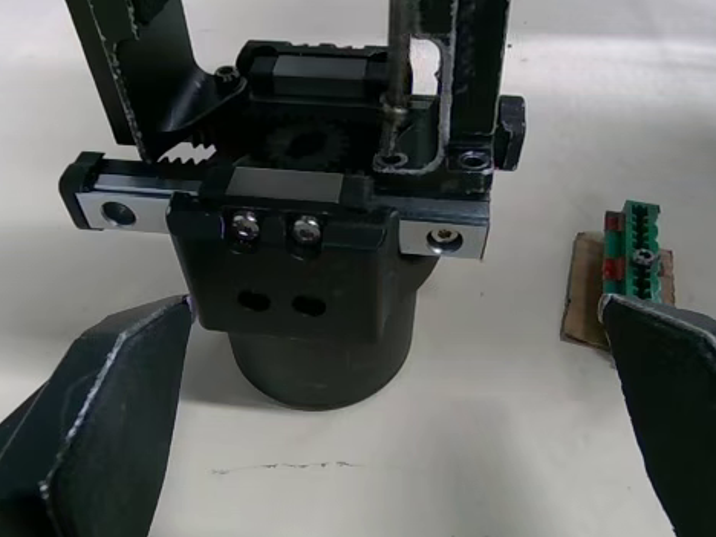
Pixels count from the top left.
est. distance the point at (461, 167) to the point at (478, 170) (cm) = 0.3
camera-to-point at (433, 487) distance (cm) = 12.5
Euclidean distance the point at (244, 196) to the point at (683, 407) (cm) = 6.9
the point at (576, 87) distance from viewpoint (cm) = 23.5
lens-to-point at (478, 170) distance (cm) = 9.4
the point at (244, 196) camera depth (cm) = 9.3
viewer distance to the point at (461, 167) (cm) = 9.5
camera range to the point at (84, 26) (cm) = 8.7
